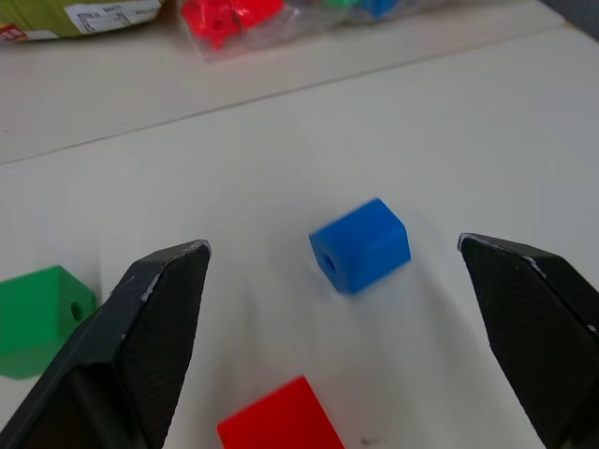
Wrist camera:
What's the minimum gripper opening that fits around the blue block at <360, 245>?
approximately 3.6 cm
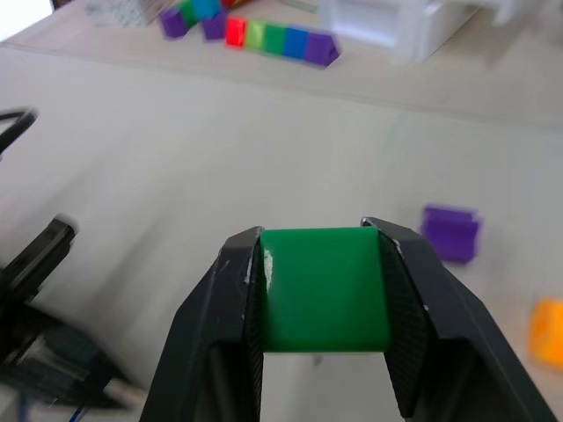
What's the minimum gripper opening that fits around the green block at <324, 287>?
approximately 2.7 cm
